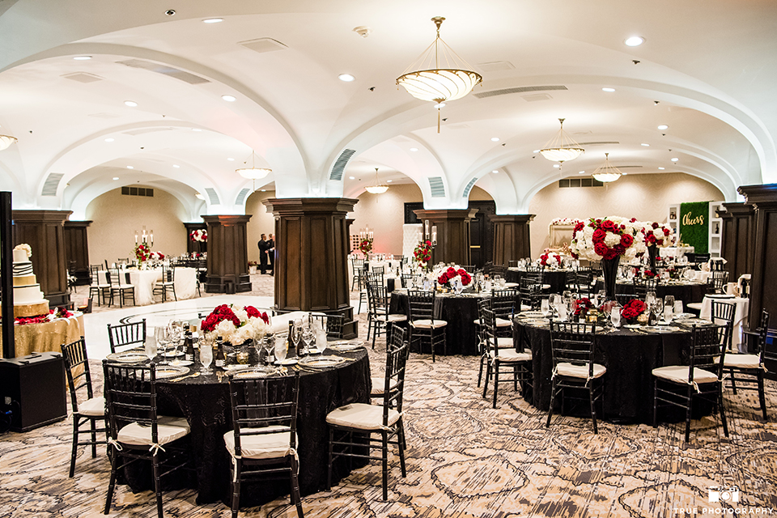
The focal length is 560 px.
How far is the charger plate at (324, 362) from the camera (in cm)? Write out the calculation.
Edge pixels: (298, 363), (345, 360)
Physical size ≈ 34.8 cm
Size in the image = √((345 - 298)² + (363 - 360)²) = 47 px
Depth = focal length · physical size / size in the image = 560 · 34.8 / 47 = 414.6 cm
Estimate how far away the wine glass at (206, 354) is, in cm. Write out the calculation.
Edge pixels: (204, 335), (206, 372)
Physical size ≈ 25.5 cm
Size in the image = √((206 - 204)² + (372 - 335)²) = 37 px
Depth = focal length · physical size / size in the image = 560 · 25.5 / 37 = 385.9 cm
